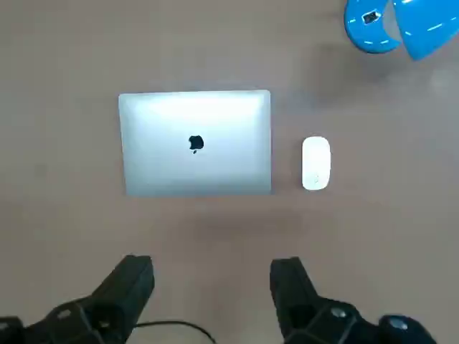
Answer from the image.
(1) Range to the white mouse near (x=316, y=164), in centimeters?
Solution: Roughly 57.4 cm.
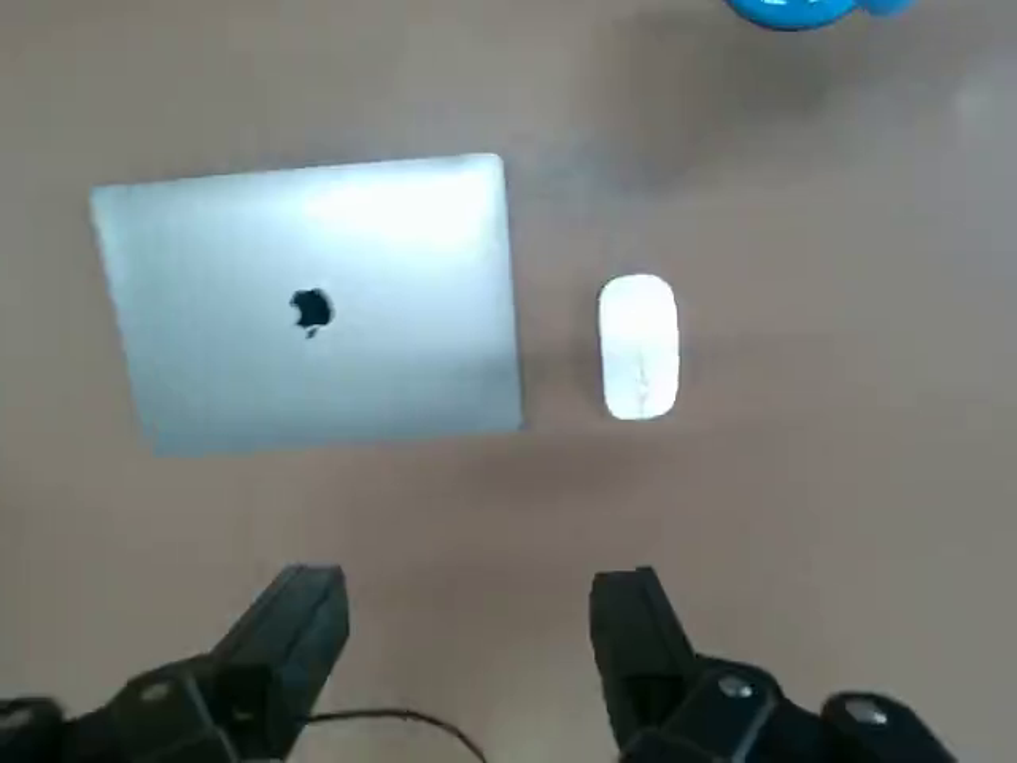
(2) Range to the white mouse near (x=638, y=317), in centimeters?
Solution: Roughly 46.6 cm.
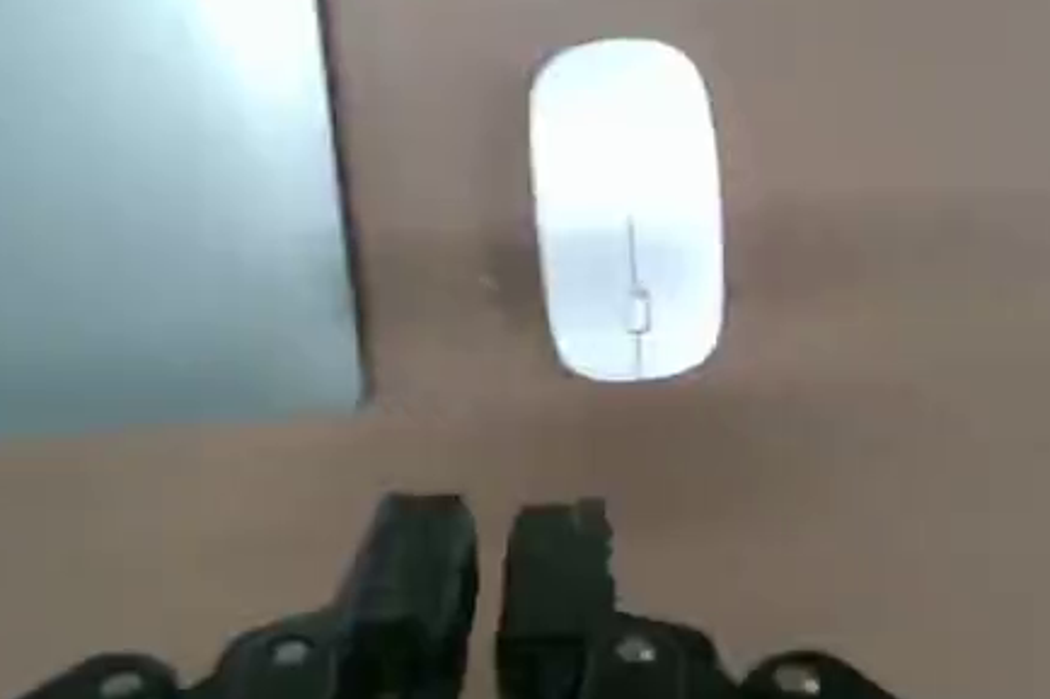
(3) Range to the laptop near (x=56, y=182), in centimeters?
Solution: Roughly 30.6 cm.
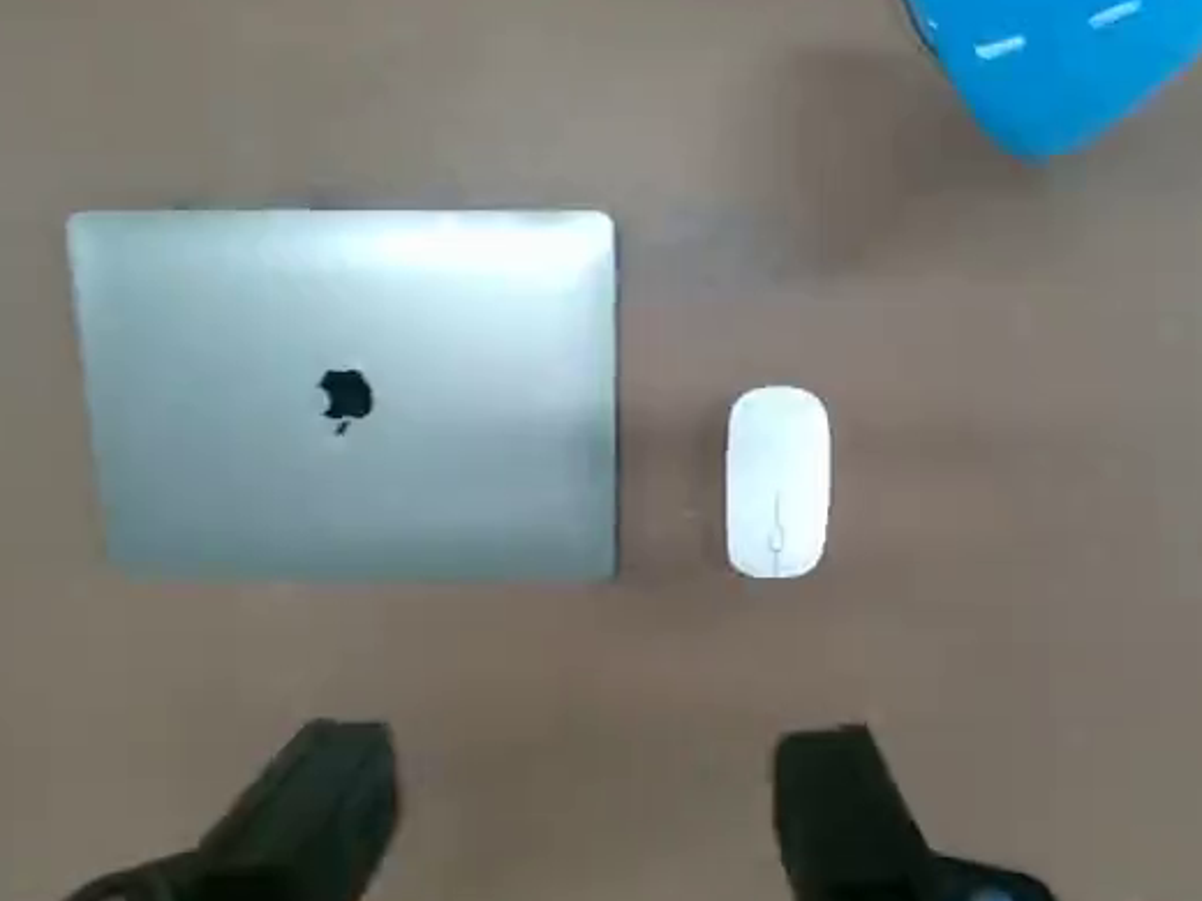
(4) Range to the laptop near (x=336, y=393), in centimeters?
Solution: Roughly 51.0 cm.
